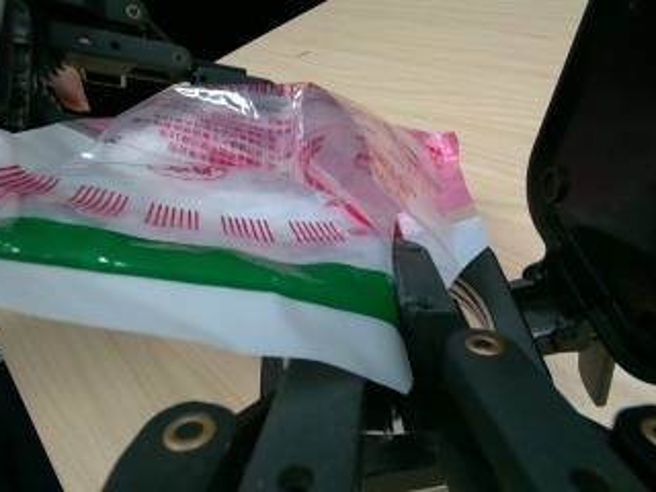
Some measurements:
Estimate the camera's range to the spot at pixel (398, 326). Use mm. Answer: approximately 80 mm
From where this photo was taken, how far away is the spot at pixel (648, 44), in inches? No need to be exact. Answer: approximately 3 in
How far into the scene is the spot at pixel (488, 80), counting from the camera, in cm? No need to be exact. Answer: approximately 37 cm
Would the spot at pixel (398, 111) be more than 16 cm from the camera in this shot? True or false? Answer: true
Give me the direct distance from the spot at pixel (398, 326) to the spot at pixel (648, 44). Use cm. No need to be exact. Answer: approximately 8 cm
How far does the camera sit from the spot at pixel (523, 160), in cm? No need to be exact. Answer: approximately 29 cm
